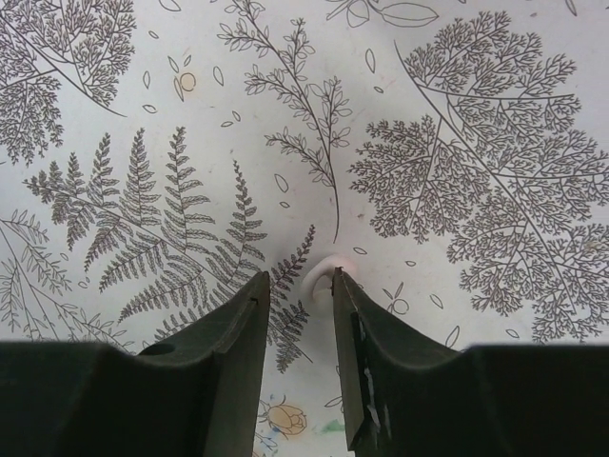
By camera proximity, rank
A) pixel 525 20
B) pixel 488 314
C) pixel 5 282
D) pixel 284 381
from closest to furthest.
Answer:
pixel 525 20, pixel 488 314, pixel 284 381, pixel 5 282

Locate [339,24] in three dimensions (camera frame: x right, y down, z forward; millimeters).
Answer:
(13, -80, 143)

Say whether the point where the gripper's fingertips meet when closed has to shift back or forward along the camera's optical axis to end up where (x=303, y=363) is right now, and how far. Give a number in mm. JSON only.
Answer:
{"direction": "forward", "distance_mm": 23}

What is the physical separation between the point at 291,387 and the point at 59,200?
144 millimetres

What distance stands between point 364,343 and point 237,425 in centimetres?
3.3

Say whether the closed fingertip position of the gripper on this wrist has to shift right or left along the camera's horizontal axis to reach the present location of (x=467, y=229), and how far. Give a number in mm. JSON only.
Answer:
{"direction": "right", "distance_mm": 66}

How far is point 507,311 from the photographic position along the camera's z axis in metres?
0.151

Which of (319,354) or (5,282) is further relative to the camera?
(5,282)

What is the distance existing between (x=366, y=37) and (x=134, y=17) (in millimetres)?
99

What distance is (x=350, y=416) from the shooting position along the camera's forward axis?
99 millimetres

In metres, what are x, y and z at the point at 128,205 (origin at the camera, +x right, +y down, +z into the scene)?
(-0.082, -0.013, 0.174)

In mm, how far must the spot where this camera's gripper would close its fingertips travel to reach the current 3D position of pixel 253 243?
31

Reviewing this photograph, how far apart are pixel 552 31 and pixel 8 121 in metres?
0.236

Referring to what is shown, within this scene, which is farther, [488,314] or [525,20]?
[488,314]

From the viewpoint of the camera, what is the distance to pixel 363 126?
0.148 m

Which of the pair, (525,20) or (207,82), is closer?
(525,20)

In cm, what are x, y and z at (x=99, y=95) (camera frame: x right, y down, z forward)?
(-9.3, -6.2, 16.7)

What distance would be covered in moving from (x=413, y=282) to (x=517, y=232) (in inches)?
1.74

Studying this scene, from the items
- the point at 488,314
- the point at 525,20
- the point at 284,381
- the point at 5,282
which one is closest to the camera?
the point at 525,20

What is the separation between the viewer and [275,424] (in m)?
0.181

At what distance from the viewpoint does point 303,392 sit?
175 millimetres

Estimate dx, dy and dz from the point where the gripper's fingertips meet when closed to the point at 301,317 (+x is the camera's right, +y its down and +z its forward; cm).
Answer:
(0.0, 1.9, 1.9)

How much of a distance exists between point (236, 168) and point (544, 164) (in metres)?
0.121

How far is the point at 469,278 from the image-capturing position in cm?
15.1

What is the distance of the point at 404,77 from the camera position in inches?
5.59

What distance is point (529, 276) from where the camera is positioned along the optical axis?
5.78 inches

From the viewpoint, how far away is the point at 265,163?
0.158 meters
